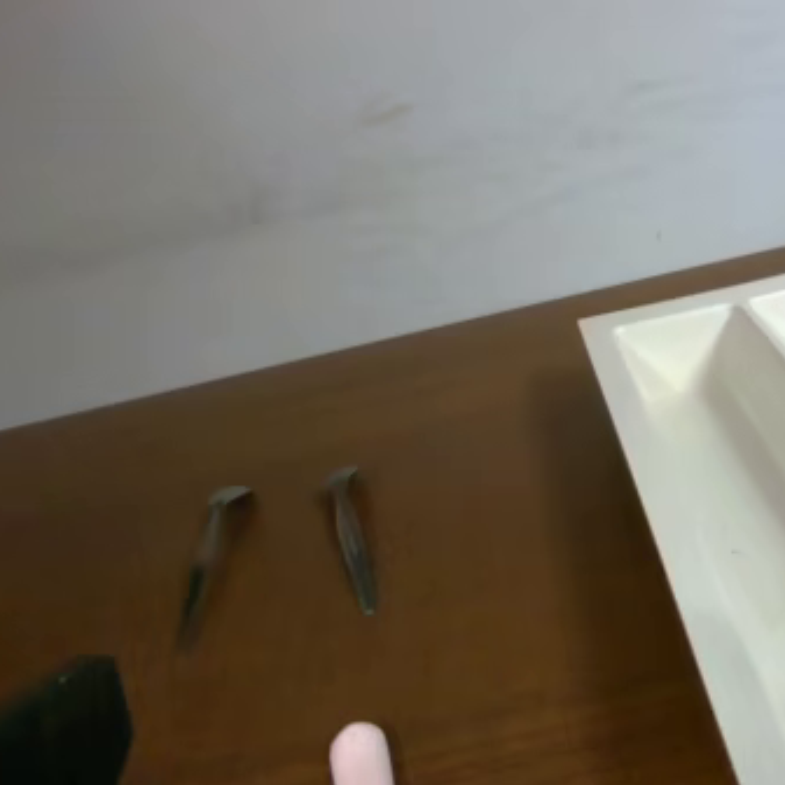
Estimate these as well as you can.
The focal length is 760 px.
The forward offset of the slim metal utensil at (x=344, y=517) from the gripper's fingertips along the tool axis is 29 cm.
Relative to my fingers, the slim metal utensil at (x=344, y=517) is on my left.
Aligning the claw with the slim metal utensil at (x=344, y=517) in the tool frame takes 8 cm to the left and 16 cm down.
